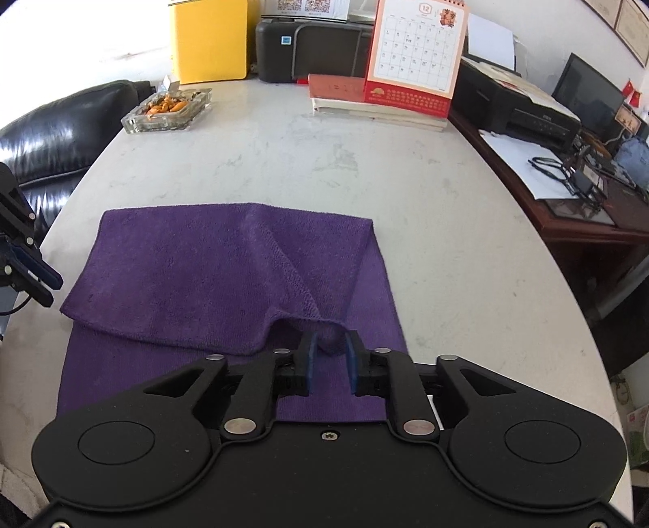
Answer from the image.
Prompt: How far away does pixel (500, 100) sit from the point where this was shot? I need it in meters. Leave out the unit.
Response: 0.564

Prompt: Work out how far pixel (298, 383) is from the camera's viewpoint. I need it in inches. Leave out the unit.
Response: 3.6

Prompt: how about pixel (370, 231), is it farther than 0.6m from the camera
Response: no

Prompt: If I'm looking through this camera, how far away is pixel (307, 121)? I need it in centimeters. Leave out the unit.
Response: 52.4

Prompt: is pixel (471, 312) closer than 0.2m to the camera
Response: no

